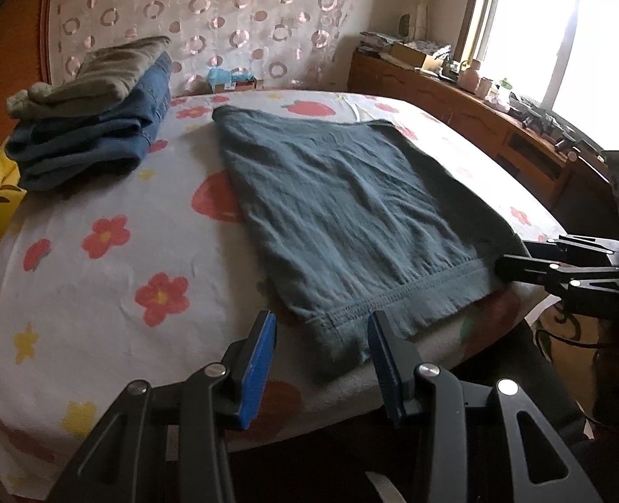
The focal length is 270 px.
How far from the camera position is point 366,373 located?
12.3cm

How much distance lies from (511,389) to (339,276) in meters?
0.107

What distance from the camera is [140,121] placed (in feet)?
0.662

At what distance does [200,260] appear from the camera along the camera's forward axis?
161mm

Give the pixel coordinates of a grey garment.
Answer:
(91, 74)

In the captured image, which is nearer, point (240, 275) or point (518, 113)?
point (240, 275)

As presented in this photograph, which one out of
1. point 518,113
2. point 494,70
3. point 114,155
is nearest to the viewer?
point 114,155

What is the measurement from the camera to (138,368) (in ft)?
0.349

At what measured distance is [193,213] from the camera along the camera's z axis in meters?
0.189

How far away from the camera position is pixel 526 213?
0.271m

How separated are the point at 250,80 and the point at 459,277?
2021mm

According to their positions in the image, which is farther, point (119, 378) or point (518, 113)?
point (518, 113)

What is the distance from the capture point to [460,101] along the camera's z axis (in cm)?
119.3

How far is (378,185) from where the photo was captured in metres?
0.228

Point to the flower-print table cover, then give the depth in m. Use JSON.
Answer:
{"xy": [104, 291], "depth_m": 0.132}

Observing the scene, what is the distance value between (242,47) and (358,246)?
2.089m

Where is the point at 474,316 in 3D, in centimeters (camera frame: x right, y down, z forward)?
(10.8, 4.3, 15.2)

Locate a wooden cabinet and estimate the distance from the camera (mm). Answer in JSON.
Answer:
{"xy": [480, 110], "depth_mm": 1097}

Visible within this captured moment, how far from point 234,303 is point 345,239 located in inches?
3.13

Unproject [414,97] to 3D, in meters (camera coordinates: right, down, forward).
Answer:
(0.676, -1.013, 1.486)
